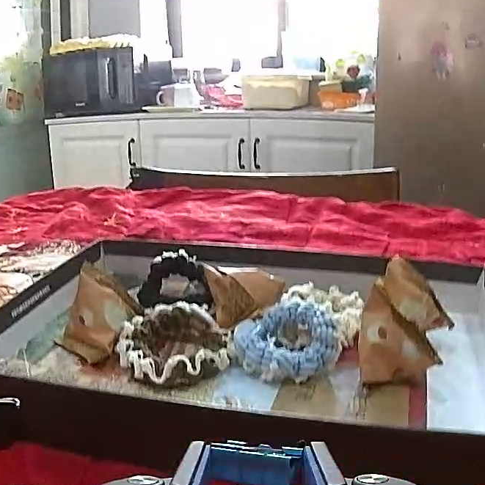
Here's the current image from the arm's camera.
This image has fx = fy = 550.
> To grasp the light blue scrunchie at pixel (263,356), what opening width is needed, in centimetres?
I'd put it at 6.0 centimetres.
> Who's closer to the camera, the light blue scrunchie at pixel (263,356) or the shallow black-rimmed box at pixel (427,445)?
The shallow black-rimmed box, by the look of it.
